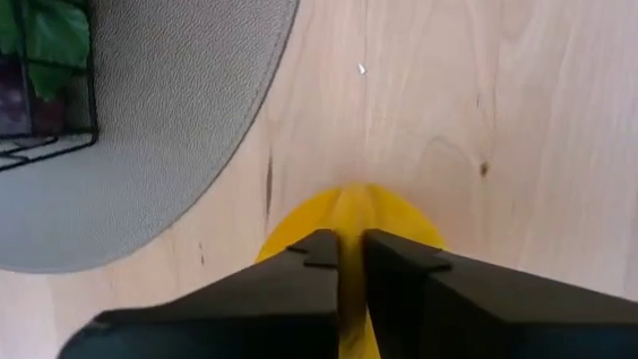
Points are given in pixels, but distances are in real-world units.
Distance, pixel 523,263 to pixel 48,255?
22.6 cm
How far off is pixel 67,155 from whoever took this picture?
17.8 cm
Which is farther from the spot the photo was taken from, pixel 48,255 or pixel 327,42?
pixel 48,255
